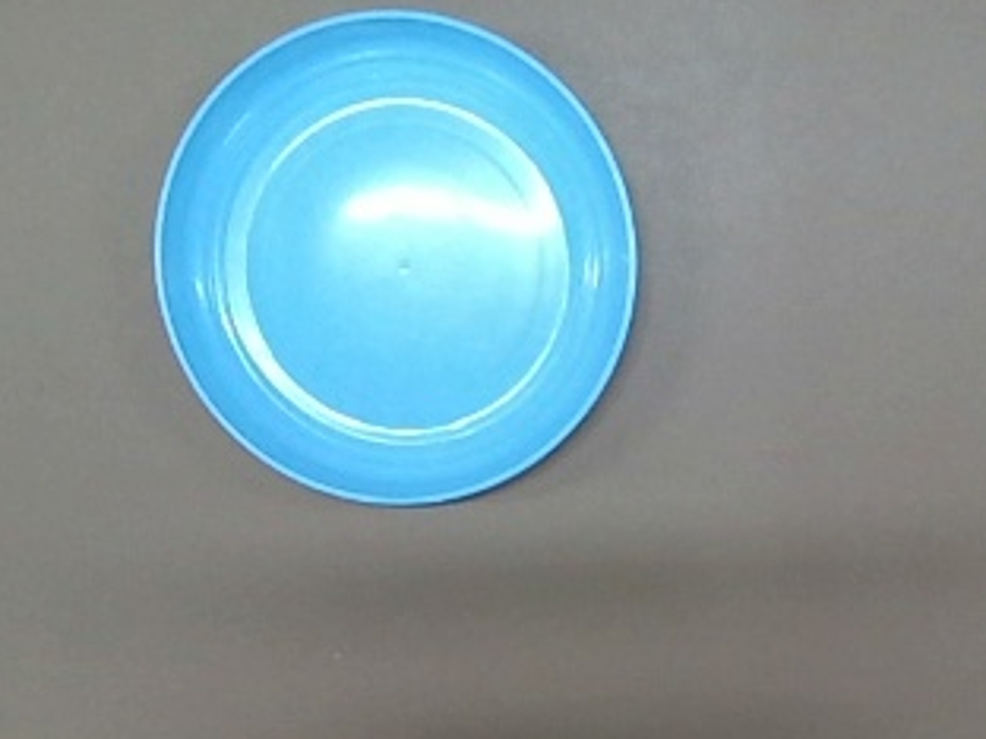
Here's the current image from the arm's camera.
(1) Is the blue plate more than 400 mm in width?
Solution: No
